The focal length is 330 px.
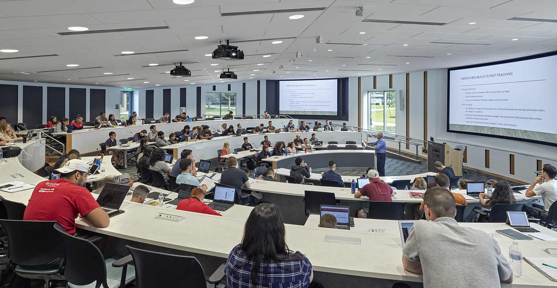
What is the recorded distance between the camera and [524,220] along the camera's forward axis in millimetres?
3154

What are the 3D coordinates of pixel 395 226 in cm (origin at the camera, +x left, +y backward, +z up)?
(-118, -332, -83)

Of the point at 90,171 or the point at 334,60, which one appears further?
the point at 334,60

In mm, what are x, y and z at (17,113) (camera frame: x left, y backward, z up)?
(12332, -15844, 1436)

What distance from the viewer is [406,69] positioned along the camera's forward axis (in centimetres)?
1375

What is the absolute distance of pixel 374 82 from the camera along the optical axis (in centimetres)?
1710

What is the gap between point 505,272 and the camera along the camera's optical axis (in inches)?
72.6

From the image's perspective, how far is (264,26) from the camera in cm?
571

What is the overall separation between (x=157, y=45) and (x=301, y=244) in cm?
579

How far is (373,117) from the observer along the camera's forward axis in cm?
1777

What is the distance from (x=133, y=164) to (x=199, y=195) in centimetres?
861

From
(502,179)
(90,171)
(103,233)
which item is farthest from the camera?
(502,179)

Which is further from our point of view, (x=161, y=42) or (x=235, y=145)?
(x=235, y=145)

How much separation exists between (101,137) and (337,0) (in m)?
9.90

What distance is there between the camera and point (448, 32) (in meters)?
6.55

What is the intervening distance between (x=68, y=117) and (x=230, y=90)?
8982mm

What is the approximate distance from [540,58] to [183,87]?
18.3m

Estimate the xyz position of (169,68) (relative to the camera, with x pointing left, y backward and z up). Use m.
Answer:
(3.66, -11.17, 2.53)

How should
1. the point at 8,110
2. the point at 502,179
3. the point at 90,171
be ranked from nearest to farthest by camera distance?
the point at 90,171 < the point at 502,179 < the point at 8,110

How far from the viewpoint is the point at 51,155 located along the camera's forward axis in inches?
371

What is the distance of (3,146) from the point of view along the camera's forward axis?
6.81 metres

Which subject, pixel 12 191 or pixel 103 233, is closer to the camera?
pixel 103 233

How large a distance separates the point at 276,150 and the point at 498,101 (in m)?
7.36
